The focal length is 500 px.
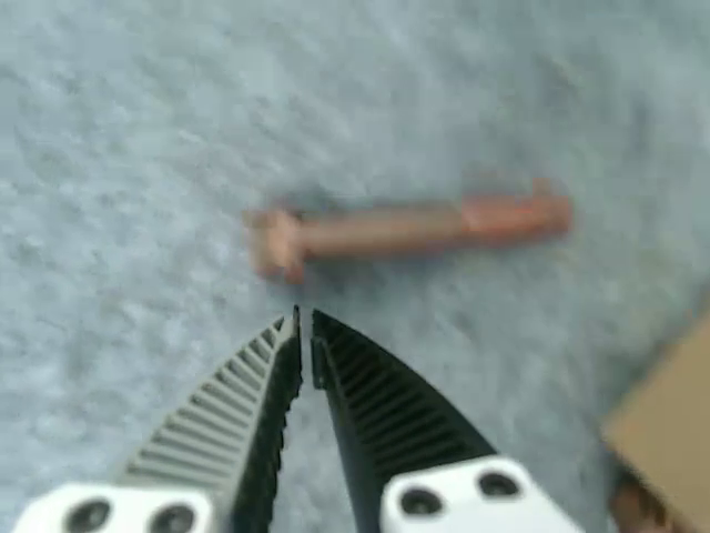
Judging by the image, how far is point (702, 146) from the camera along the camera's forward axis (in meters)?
0.120

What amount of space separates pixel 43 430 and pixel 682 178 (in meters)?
0.169

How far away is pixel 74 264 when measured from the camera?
11.5 cm

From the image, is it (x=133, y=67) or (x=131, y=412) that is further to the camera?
(x=131, y=412)

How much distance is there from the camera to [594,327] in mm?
131

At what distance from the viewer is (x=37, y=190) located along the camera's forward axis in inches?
4.28

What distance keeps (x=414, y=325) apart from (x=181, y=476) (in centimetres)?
6.6

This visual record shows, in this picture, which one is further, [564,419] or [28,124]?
[564,419]

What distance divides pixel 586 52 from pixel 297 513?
0.450 feet

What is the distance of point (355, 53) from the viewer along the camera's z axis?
0.106 meters

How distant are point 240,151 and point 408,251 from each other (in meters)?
0.045

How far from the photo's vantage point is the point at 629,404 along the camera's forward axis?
0.136 m

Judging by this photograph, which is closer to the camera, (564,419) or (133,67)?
(133,67)

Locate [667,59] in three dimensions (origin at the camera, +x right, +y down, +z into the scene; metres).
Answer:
(0.071, -0.047, 0.113)

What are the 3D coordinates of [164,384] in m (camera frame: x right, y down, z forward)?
(-0.047, 0.029, 0.125)

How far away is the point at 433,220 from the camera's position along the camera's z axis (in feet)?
0.381

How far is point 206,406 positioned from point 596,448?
111mm

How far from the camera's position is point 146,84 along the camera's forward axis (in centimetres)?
10.4

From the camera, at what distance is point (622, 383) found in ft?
0.449

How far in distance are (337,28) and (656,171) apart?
8.2 centimetres

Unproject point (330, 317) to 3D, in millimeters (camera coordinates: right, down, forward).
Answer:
(-6, 12, 120)
